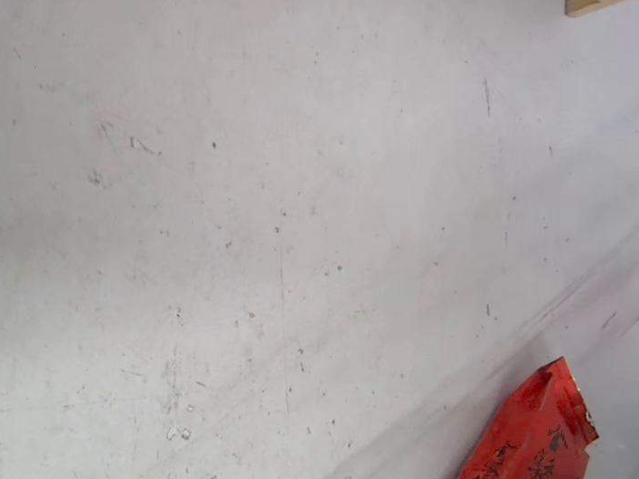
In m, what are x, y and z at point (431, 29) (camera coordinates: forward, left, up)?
(0.264, -0.039, 0.072)

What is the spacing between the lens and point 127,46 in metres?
0.178

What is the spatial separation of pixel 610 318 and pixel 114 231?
29.0 cm

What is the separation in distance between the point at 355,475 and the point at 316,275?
0.252 feet

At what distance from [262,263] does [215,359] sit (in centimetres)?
3.5

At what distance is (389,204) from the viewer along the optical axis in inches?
9.75

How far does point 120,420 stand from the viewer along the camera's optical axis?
17.0cm

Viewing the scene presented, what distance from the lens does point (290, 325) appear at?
21.4 centimetres

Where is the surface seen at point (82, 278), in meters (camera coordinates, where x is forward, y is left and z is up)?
(0.165, 0.067, -0.010)

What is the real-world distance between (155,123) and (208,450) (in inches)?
3.83

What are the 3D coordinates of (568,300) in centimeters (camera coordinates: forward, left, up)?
(33.4, -12.1, -3.3)

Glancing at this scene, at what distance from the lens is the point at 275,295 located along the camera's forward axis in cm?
21.0

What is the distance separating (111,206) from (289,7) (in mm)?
89

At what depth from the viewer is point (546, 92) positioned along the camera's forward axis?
31.8 centimetres

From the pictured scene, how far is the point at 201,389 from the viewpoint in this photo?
0.189 metres

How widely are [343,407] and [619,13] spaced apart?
245mm

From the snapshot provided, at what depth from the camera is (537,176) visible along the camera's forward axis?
1.031 ft

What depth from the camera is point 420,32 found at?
0.260 m
